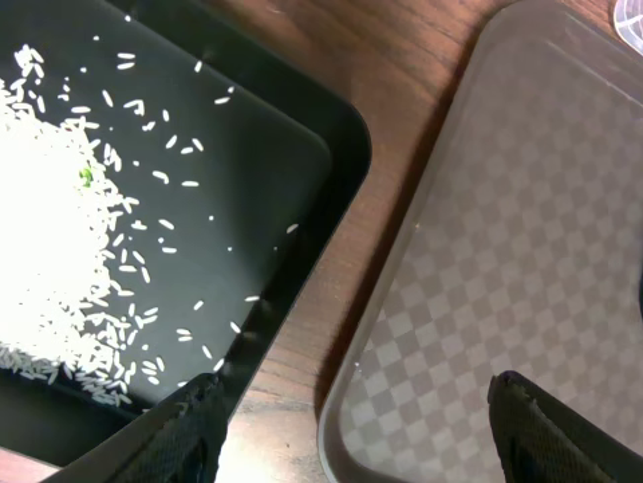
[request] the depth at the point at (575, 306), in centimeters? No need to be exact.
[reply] 26 cm
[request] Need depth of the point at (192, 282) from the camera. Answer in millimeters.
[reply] 220 mm
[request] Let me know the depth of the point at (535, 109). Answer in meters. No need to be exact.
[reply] 0.25 m
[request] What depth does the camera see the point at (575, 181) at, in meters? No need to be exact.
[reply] 0.26 m
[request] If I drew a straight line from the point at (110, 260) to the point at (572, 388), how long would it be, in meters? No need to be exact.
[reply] 0.28 m
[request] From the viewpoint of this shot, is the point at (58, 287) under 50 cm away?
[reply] yes
